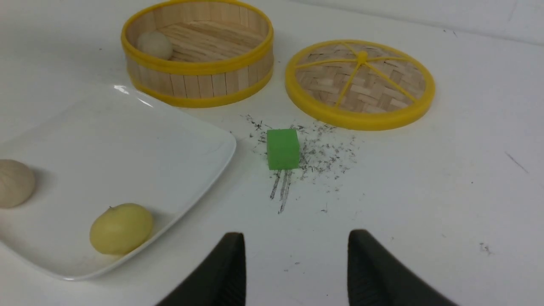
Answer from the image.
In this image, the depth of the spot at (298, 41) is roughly 687 mm.
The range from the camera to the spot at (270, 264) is 363 mm.
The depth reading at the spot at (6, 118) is 504 mm.
